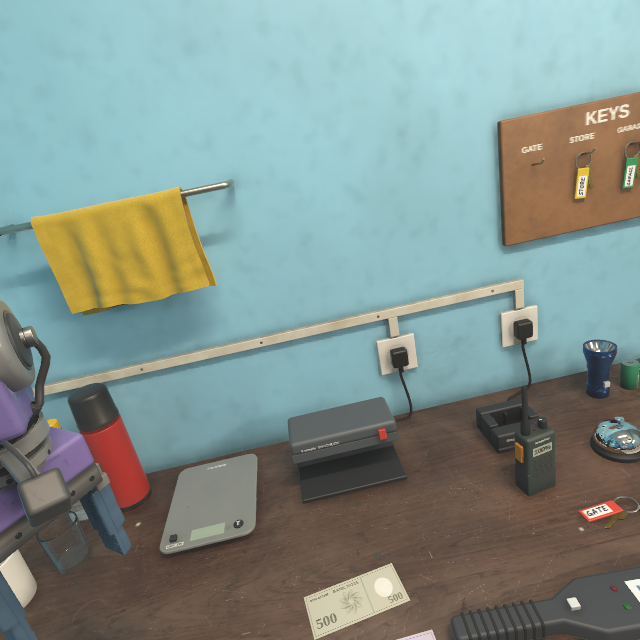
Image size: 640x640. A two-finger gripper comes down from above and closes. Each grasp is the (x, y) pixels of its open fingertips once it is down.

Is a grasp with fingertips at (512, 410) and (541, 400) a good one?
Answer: Yes

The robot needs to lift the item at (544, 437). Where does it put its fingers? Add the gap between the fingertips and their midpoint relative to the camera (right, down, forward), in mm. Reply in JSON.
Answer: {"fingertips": [[518, 395], [540, 408]], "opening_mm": 44, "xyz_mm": [328, 128, 694]}

